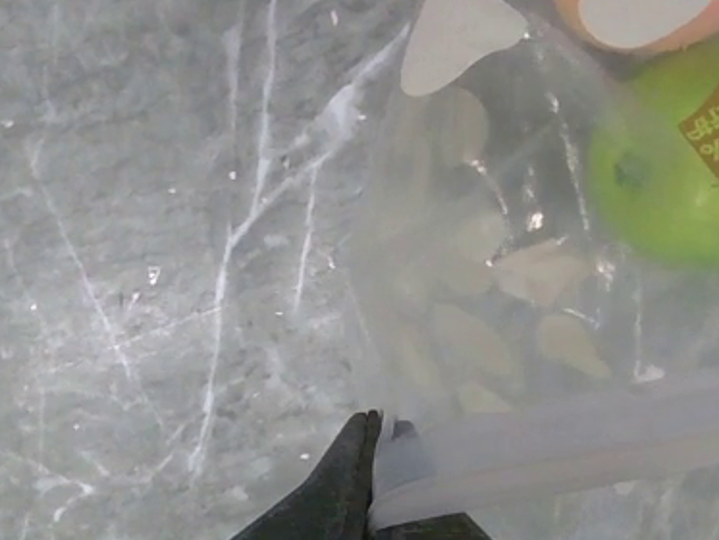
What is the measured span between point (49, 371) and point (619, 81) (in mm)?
245

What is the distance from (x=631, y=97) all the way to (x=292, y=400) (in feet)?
0.59

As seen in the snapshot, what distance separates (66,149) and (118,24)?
0.159 ft

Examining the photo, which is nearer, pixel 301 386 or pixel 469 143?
pixel 469 143

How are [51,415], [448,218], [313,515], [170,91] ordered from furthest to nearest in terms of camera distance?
[51,415], [448,218], [170,91], [313,515]

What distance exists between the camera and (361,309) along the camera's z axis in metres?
0.34

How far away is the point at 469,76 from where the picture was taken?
30.5 centimetres

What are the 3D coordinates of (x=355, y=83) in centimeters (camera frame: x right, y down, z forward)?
(-0.1, -6.7, 30.7)

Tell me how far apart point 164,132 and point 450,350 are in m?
0.14

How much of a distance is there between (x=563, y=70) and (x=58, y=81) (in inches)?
6.96

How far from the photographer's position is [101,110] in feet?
1.00

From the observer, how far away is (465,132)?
0.31 metres

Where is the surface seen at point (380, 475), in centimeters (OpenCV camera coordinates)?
(0.3, 2.8, 11.0)

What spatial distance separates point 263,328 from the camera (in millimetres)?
338

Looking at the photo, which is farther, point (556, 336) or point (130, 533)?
point (130, 533)

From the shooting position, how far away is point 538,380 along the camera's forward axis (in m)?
0.35

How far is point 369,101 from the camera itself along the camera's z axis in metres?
0.31

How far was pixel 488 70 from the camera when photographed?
303 millimetres

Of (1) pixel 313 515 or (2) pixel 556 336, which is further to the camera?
(2) pixel 556 336

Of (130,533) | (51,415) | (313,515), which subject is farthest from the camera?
(130,533)

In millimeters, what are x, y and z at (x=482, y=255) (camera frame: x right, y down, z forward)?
(50, -5, 331)

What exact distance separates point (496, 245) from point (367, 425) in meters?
0.20

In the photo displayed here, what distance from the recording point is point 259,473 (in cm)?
36.3
